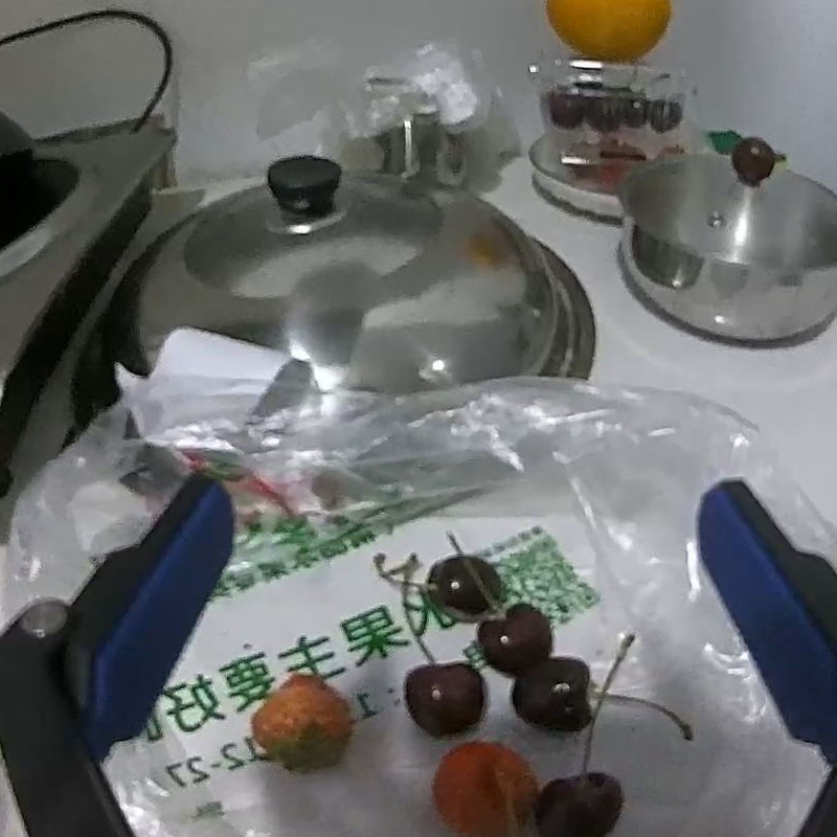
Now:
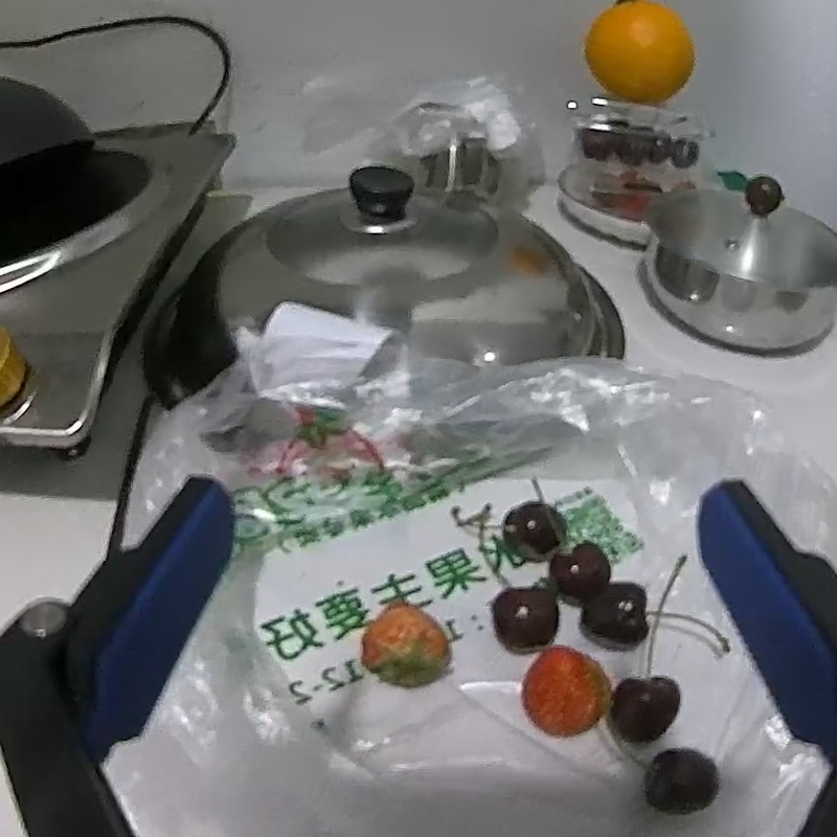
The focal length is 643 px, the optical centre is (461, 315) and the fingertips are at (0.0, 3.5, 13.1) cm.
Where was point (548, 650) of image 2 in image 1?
[466, 740]
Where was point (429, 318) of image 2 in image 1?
[379, 323]
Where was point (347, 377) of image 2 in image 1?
[239, 417]
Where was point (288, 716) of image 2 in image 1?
[161, 805]
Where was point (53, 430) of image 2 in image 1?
out of view
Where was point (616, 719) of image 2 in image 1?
[542, 824]
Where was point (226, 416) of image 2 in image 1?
[114, 464]
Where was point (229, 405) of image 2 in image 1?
[114, 452]
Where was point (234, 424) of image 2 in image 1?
[130, 468]
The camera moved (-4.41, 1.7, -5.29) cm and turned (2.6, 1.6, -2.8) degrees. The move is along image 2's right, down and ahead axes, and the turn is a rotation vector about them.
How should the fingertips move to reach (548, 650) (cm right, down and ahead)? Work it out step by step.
Match in image 1: (466, 740)
Lens distortion: too large to triangulate
Depth by eye ≈ 20.7 cm
Right of the camera ≈ 3.1 cm
Down from the camera ≈ 12.1 cm
From the fingertips = (right, down, depth) - fingertips = (3.1, 12.1, 20.7) - (0.0, 3.5, 13.1) = (3.1, 8.6, 7.6) cm
Between the fingers? no
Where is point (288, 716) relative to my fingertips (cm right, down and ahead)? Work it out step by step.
Match in image 1: (161, 805)
Lens distortion: too large to triangulate
Depth by eye ≈ 18.9 cm
Right of the camera ≈ -6.1 cm
Down from the camera ≈ 14.2 cm
From the fingertips = (right, down, depth) - fingertips = (-6.1, 14.2, 18.9) - (0.0, 3.5, 13.1) = (-6.1, 10.7, 5.8) cm
Between the fingers? no
